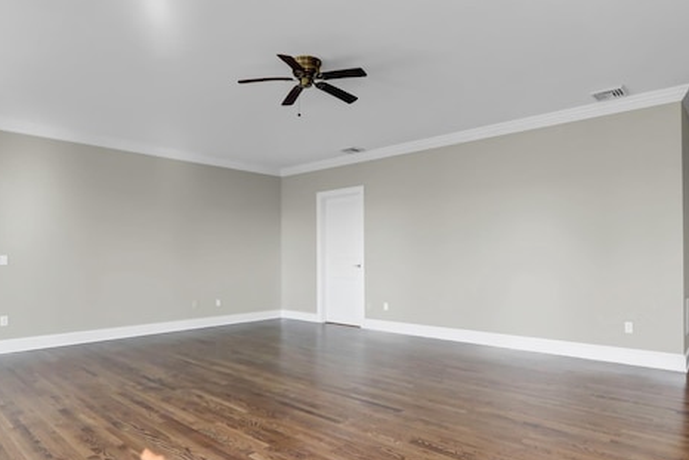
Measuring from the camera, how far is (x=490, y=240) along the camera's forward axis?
533 centimetres

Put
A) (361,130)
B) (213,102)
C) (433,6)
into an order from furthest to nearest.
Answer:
(361,130), (213,102), (433,6)

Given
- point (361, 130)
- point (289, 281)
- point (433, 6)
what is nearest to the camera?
point (433, 6)

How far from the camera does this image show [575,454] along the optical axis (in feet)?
7.80

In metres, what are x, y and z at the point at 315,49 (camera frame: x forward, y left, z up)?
(3.34, 0.21, 1.33)

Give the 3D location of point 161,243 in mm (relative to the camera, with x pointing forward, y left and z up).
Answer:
(6398, 2605, -200)

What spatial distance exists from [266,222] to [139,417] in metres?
4.92

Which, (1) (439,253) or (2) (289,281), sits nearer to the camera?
(1) (439,253)

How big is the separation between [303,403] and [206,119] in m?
3.37

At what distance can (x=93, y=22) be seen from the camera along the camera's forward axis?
306cm

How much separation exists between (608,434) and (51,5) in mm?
4354

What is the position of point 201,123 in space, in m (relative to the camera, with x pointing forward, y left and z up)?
(5.28, 1.66, 1.24)

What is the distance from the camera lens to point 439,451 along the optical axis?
8.03ft

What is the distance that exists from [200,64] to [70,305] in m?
3.71

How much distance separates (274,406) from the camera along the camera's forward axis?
128 inches

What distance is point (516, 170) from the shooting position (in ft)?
17.0

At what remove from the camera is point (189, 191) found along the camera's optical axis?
674 cm

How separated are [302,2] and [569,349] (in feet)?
13.9

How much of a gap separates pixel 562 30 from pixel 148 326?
19.4 ft

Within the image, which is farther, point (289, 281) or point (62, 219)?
point (289, 281)

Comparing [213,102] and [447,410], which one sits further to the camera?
[213,102]

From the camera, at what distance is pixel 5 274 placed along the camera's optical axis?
16.9ft

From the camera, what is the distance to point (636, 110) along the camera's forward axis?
4348 mm
